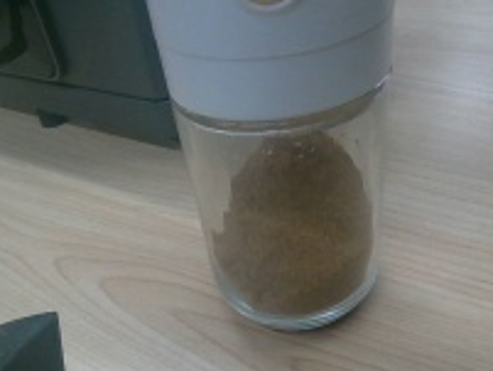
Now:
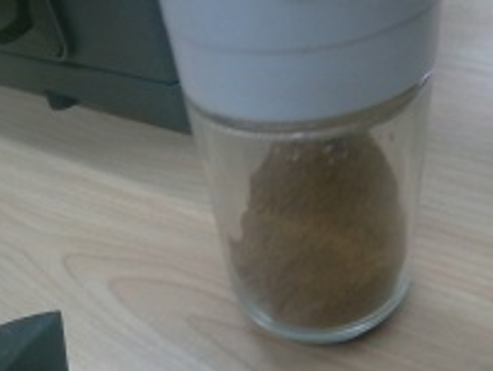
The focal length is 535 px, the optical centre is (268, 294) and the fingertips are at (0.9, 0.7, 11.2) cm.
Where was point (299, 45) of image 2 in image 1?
[270, 54]
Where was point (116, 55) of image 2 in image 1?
[106, 75]
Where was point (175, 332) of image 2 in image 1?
[162, 325]
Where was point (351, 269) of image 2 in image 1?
[323, 259]
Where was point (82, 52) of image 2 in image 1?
[73, 73]
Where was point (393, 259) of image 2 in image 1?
[361, 249]
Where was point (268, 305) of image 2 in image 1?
[248, 294]
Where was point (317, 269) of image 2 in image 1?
[293, 259]
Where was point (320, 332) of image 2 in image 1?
[295, 318]
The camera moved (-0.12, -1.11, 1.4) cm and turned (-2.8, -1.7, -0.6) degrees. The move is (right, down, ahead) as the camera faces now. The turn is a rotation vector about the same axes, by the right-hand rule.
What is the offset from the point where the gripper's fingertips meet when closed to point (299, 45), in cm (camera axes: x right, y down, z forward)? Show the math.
Match in image 1: (270, 54)
Lens distortion: small
Corrected for the turn = (270, 54) rotated by (2.8, 1.7, 0.6) degrees = (289, 22)
Parallax in y = 22 − 45 = -23 px
Pixels from centre = 22 − 294 = -272 px
Depth = (focal length × move down − pixels from centre × move ahead) / parallax = (535 × (-1.11) − (-272) × 1.4) / (-23) = (-593.85 − (-380.8)) / (-23) = -213.05 / (-23) = 9.3 cm
Right of the camera = (x − centre x) × depth / focal length = (299 − 268) × 9.3 / 535 = 0.5 cm
Down from the camera = (y − centre y) × depth / focal length = (45 − 294) × 9.3 / 535 = -4.3 cm
Offset = (right, down, depth) − fingertips = (0.5, -4.3, 9.3) − (0.9, 0.7, 11.2) = (-0.4, -5.0, -1.9) cm
Between the fingers? no
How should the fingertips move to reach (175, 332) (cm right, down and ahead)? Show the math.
Match in image 1: (162, 325)
Lens distortion: small
Corrected for the turn = (162, 325) rotated by (2.8, 1.7, 0.6) degrees = (178, 298)
Parallax in y = 298 − 332 = -34 px
Pixels from centre = 298 − 294 = 4 px
Depth = (focal length × move down − pixels from centre × move ahead) / parallax = (535 × (-1.11) − 4 × 1.4) / (-34) = (-593.85 − 5.6) / (-34) = -599.45 / (-34) = 17.6 cm
Right of the camera = (x − centre x) × depth / focal length = (175 − 268) × 17.6 / 535 = -3.1 cm
Down from the camera = (y − centre y) × depth / focal length = (332 − 294) × 17.6 / 535 = 1.3 cm
Offset = (right, down, depth) − fingertips = (-3.1, 1.3, 17.6) − (0.9, 0.7, 11.2) = (-4.0, 0.6, 6.4) cm
Between the fingers? no
